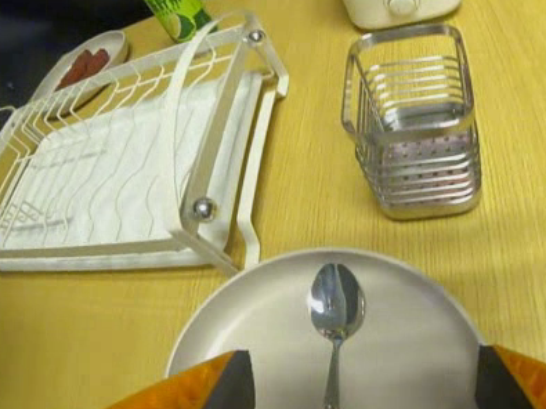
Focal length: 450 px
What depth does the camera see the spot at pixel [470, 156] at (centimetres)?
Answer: That's 22.4 cm.
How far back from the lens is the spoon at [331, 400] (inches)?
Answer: That's 8.8 in.
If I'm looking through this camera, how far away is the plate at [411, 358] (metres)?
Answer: It's roughly 0.223 m from the lens.
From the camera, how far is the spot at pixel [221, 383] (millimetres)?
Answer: Roughly 129 mm.
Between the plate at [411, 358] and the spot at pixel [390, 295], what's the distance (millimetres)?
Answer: Approximately 45 mm.
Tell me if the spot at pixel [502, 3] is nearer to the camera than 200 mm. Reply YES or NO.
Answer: NO
